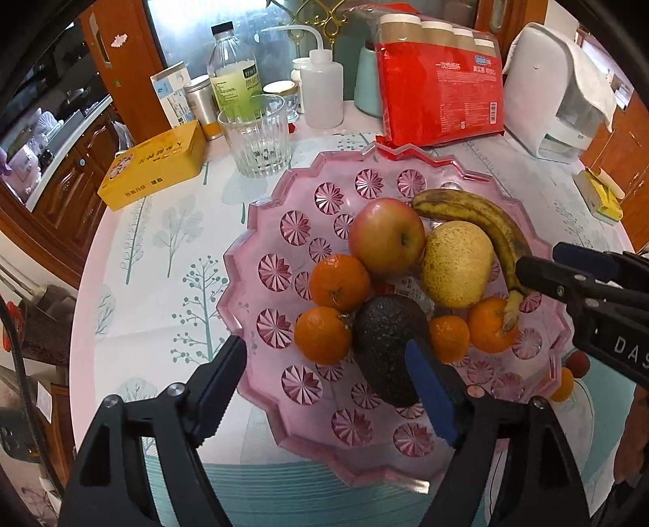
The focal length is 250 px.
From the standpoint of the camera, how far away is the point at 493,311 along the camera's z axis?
155 millimetres

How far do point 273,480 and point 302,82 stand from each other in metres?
0.462

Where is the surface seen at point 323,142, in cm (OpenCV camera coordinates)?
(0.0, -19.1, 32.5)

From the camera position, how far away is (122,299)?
8.94 inches

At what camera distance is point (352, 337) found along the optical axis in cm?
15.9

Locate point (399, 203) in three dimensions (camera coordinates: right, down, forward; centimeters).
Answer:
(6.0, -5.6, 18.4)

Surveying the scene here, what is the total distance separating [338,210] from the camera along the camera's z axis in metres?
0.223

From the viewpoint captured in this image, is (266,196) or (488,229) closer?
(488,229)

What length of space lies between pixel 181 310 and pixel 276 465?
0.560 feet

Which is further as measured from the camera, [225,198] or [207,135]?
[207,135]

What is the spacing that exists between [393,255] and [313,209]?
81 mm

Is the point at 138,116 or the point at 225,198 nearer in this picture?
the point at 225,198

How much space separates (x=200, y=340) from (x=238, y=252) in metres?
0.102

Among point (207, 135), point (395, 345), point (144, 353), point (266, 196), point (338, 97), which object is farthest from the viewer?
point (207, 135)

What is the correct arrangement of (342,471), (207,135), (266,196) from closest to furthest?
(342,471) < (266,196) < (207,135)

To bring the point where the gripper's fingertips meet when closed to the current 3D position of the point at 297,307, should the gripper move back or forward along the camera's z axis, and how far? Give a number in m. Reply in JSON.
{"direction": "forward", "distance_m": 0.057}

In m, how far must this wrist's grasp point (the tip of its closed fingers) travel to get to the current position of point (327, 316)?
0.026

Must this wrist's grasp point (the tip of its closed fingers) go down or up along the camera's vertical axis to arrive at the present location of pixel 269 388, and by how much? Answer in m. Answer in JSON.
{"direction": "down", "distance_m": 0.032}

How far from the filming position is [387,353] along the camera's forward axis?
0.470 feet

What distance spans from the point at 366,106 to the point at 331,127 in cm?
8.1

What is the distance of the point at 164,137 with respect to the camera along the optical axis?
0.294 metres

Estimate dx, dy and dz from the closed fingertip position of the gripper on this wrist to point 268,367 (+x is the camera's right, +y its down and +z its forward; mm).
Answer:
(-33, 22, 14)

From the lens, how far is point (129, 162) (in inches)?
10.88

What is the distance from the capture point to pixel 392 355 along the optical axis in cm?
14.2

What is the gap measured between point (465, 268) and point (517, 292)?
5.5 centimetres

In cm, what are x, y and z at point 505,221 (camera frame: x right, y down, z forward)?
(15.4, -4.5, 16.7)

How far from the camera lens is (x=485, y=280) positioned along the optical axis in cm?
16.2
